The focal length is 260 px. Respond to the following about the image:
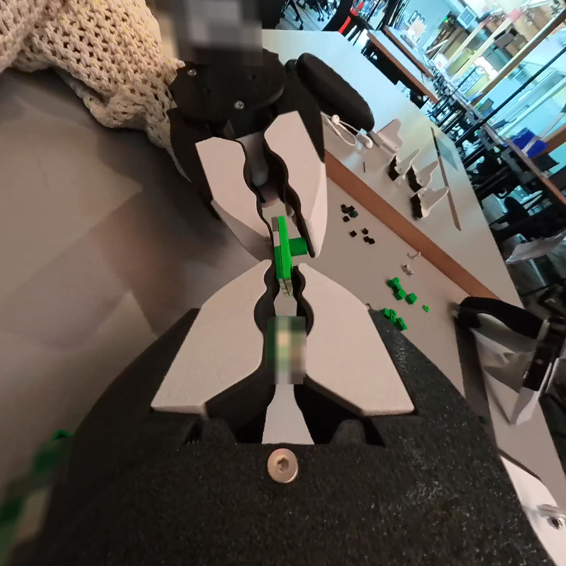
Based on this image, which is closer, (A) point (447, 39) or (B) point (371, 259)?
(B) point (371, 259)

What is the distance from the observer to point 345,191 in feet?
1.433

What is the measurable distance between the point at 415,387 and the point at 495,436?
36.1 centimetres

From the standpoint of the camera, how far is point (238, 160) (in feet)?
0.519

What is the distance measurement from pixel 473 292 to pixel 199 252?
1.628 feet

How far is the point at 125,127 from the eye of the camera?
0.254 metres

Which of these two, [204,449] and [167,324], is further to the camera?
[167,324]

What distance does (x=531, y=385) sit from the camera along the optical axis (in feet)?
1.042

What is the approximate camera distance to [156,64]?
0.231m

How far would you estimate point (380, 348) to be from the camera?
0.079 m

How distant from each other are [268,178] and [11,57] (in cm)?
19.0

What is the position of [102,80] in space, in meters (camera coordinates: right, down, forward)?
(-0.152, -0.171, 0.223)

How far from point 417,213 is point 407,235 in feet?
0.141

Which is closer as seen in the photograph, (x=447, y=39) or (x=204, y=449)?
(x=204, y=449)

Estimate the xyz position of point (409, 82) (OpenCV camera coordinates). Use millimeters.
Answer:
(1023, -1619, 2116)

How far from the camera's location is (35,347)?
142mm

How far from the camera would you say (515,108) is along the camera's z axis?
4635 millimetres

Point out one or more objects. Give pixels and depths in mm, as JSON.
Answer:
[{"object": "plate", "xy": [283, 260], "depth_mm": 121}]
